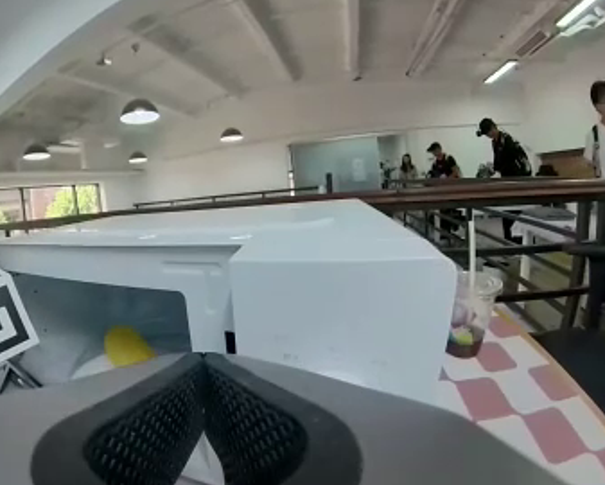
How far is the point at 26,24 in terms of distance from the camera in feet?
3.118

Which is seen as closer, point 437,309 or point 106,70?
point 437,309

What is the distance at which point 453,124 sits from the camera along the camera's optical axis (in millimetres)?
5137

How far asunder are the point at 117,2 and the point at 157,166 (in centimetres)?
454.3

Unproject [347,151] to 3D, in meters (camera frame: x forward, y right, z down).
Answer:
(5.424, 0.944, -1.765)

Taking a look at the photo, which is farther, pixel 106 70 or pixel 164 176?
pixel 164 176

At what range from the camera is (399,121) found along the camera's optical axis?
5.219 meters

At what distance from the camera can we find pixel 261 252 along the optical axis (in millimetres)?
133

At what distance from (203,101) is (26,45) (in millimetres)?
4093

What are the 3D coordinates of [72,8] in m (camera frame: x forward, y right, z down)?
(0.897, -1.280, -1.468)

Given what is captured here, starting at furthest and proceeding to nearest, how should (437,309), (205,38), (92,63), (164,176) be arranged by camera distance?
1. (164,176)
2. (205,38)
3. (92,63)
4. (437,309)

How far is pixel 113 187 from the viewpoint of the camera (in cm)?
466.3

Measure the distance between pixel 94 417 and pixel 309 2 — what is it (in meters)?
4.662

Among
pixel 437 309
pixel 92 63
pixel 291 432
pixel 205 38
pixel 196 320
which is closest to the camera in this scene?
pixel 291 432

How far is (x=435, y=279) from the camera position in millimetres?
116

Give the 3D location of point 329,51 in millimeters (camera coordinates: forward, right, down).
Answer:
(4522, 708, -3471)

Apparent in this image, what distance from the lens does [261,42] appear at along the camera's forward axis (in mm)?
3723

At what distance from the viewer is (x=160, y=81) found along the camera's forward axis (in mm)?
3779

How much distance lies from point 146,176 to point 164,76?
84.41 inches

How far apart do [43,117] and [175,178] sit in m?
2.875

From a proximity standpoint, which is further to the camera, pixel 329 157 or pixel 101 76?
pixel 329 157

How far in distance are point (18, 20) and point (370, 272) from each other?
2931mm

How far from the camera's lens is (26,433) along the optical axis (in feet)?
0.122
